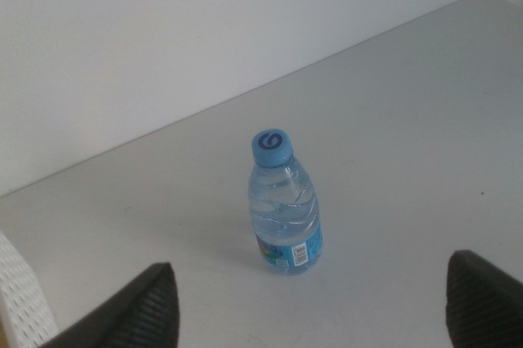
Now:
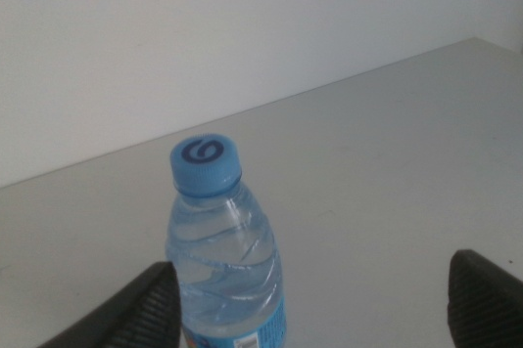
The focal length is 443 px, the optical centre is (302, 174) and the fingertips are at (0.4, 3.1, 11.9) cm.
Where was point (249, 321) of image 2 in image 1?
[300, 236]
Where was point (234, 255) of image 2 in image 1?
[290, 198]
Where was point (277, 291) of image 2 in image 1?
[316, 219]
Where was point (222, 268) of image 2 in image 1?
[282, 205]
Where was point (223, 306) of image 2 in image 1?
[284, 227]
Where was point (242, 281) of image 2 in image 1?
[295, 213]
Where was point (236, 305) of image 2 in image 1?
[292, 227]
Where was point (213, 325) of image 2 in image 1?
[279, 238]
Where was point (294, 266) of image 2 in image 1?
[328, 199]
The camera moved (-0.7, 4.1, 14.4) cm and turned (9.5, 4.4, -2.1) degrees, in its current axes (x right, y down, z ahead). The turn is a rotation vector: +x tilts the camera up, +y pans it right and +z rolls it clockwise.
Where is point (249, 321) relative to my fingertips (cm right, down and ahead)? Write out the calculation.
Same point in image 1: (300, 236)
Lens distortion: small, but the shift is too small to rely on once the turn is undone
Depth by eye ≈ 25.7 cm
Right of the camera = (x − centre x) × depth / focal length = (249 − 302) × 25.7 / 443 = -3.1 cm
Down from the camera = (y − centre y) × depth / focal length = (321 − 174) × 25.7 / 443 = 8.5 cm
Offset = (right, down, depth) − fingertips = (-3.1, 8.5, 25.7) − (0.4, 3.1, 11.9) = (-3.5, 5.4, 13.8) cm
Would the fingertips close on that exact spot? no
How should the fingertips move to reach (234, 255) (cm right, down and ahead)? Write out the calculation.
Same point in image 1: (290, 198)
Lens distortion: small, but the shift is too small to rely on once the turn is undone
Depth by eye ≈ 23.6 cm
Right of the camera = (x − centre x) × depth / focal length = (234 − 302) × 23.6 / 443 = -3.6 cm
Down from the camera = (y − centre y) × depth / focal length = (255 − 174) × 23.6 / 443 = 4.3 cm
Offset = (right, down, depth) − fingertips = (-3.6, 4.3, 23.6) − (0.4, 3.1, 11.9) = (-4.0, 1.2, 11.7) cm
Would the fingertips close on that exact spot? no
